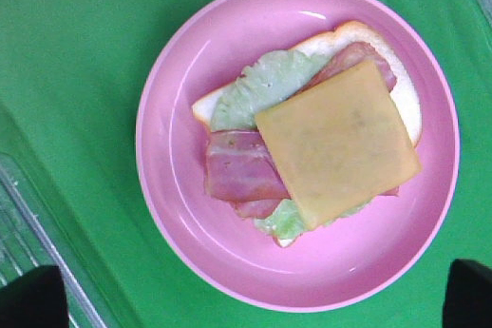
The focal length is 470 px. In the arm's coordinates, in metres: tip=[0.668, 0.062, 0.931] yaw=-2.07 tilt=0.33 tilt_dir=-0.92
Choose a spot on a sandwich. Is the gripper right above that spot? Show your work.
Sandwich: pixel (315, 130)
Spot straight below the gripper: (209, 201)
Gap right in the image: about 0.064 m
Gap up in the image: about 0.047 m
Image right, in the arm's axes = (cos(yaw), sin(yaw)) = (cos(-2.07), sin(-2.07)) = (-0.479, -0.878)
Image up, in the arm's axes = (-sin(yaw), cos(yaw)) = (0.878, -0.479)
Move = gap right * image right + gap up * image up = 0.064 * (-0.479, -0.878) + 0.047 * (0.878, -0.479) = (0.011, -0.079) m
New position = tip + move = (0.668, 0.062) + (0.011, -0.079) = (0.679, -0.017) m
Length of the move = sqrt(0.011^2 + (-0.079)^2) = 0.080 m
Lined up (within 0.02 m)? 0.080 >= 0.02, so no
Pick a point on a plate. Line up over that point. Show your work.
Plate: pixel (340, 263)
Spot straight below the gripper: (209, 201)
Gap right in the image: about 0.091 m
Gap up in the image: about -0.043 m
Image right, in the arm's axes = (cos(yaw), sin(yaw)) = (cos(-2.07), sin(-2.07)) = (-0.479, -0.878)
Image up, in the arm's axes = (-sin(yaw), cos(yaw)) = (0.878, -0.479)
Move = gap right * image right + gap up * image up = 0.091 * (-0.479, -0.878) + (-0.043) * (0.878, -0.479) = (-0.081, -0.059) m
New position = tip + move = (0.668, 0.062) + (-0.081, -0.059) = (0.587, 0.003) m
Length of the move = sqrt((-0.081)^2 + (-0.059)^2) = 0.100 m
Lined up before the move (within 0.02 m)? 0.100 >= 0.02, so no
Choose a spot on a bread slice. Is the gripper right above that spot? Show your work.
Bread slice: pixel (326, 43)
Spot straight below the gripper: (209, 201)
Gap right in the image: about 0.073 m
Gap up in the image: about 0.104 m
Image right, in the arm's axes = (cos(yaw), sin(yaw)) = (cos(-2.07), sin(-2.07)) = (-0.479, -0.878)
Image up, in the arm's axes = (-sin(yaw), cos(yaw)) = (0.878, -0.479)
Move = gap right * image right + gap up * image up = 0.073 * (-0.479, -0.878) + 0.104 * (0.878, -0.479) = (0.056, -0.114) m
New position = tip + move = (0.668, 0.062) + (0.056, -0.114) = (0.724, -0.052) m
Length of the move = sqrt(0.056^2 + (-0.114)^2) = 0.127 m
Lined up (within 0.02 m)? 0.127 >= 0.02, so no
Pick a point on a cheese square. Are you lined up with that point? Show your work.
Cheese square: pixel (338, 143)
Spot straight below the gripper: (209, 201)
Gap right in the image: about 0.080 m
Gap up in the image: about 0.040 m
Image right, in the arm's axes = (cos(yaw), sin(yaw)) = (cos(-2.07), sin(-2.07)) = (-0.479, -0.878)
Image up, in the arm's axes = (-sin(yaw), cos(yaw)) = (0.878, -0.479)
Move = gap right * image right + gap up * image up = 0.080 * (-0.479, -0.878) + 0.040 * (0.878, -0.479) = (-0.003, -0.089) m
New position = tip + move = (0.668, 0.062) + (-0.003, -0.089) = (0.665, -0.027) m
Length of the move = sqrt((-0.003)^2 + (-0.089)^2) = 0.089 m
Lined up (within 0.02 m)? 0.089 >= 0.02, so no
